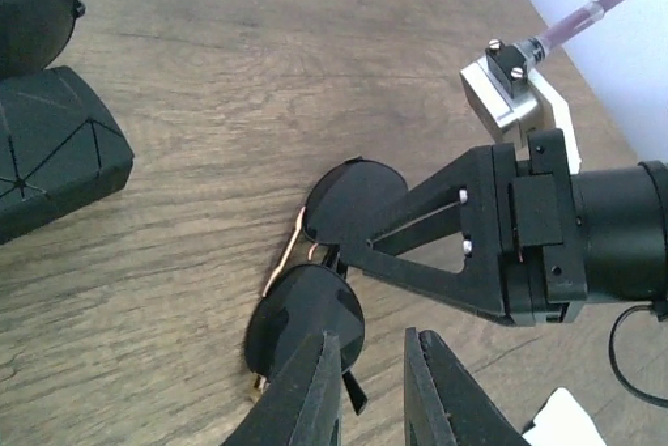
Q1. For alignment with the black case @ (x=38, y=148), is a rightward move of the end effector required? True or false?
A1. False

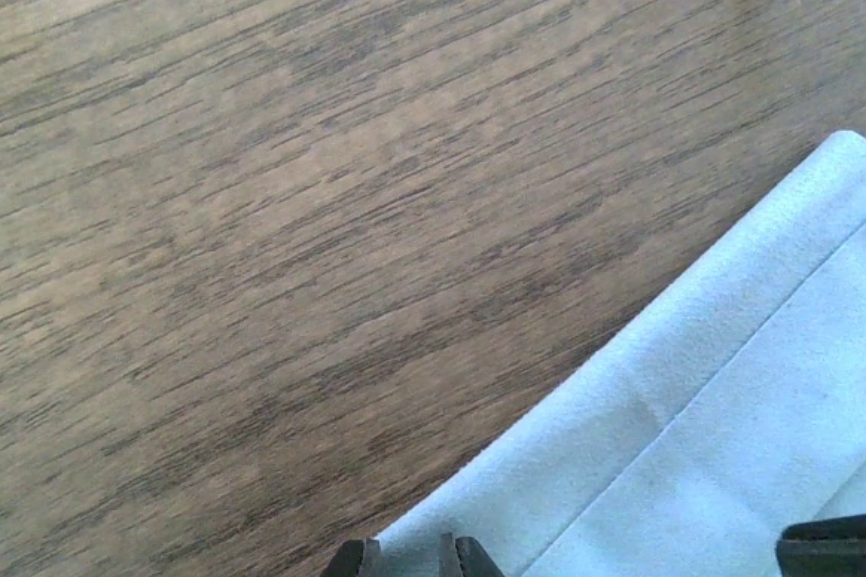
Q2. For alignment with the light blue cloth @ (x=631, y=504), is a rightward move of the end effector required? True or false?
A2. True

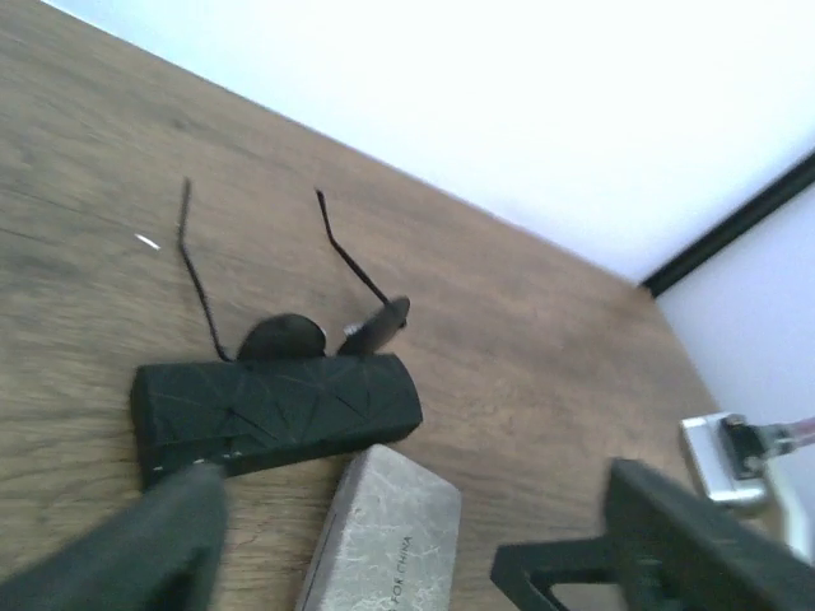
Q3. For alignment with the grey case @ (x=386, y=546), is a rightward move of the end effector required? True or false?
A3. False

